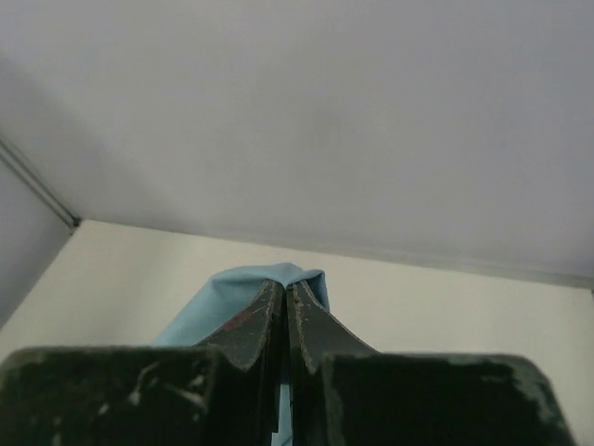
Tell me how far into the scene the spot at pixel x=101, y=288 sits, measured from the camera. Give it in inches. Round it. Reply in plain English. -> The camera is 31 inches from the spot at pixel x=101, y=288.
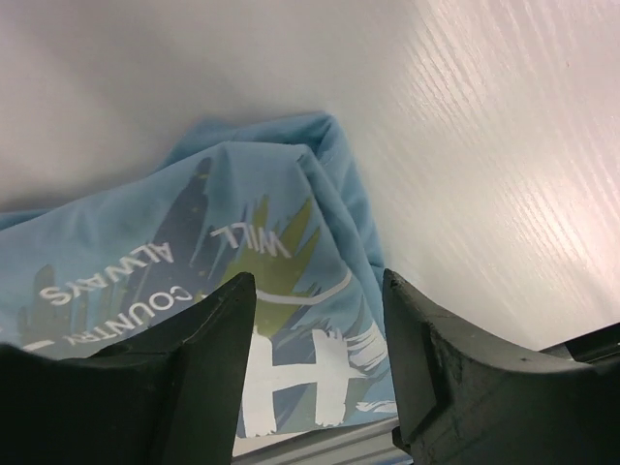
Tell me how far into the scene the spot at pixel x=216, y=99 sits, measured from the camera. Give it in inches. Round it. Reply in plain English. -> The camera is 6 inches from the spot at pixel x=216, y=99.
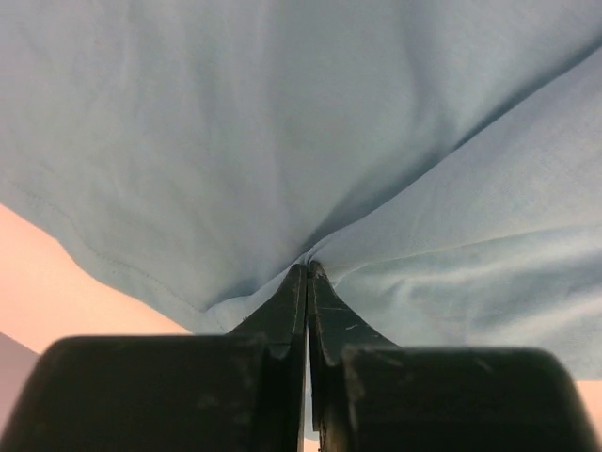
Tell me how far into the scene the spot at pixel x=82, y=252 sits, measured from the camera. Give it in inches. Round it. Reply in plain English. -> The camera is 8 inches from the spot at pixel x=82, y=252.
